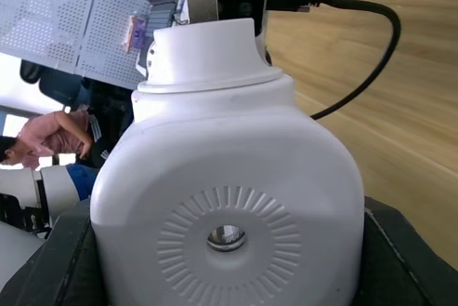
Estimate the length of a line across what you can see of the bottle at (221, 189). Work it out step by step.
True span ≈ 5.4 cm
Edges: (91, 204), (359, 174)
Apparent span = sqrt((359 - 91)^2 + (204 - 174)^2) = 270 px
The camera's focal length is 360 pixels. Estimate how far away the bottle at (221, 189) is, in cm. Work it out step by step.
Distance = focal length * true span / apparent span = 360 * 5.4 / 270 = 7.2 cm
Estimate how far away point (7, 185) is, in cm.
32.7
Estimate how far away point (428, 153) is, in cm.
32.0
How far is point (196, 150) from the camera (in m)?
0.07
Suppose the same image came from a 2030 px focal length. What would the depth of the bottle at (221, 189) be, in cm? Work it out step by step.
Distance = focal length * true span / apparent span = 2030 * 5.4 / 270 = 40.6 cm
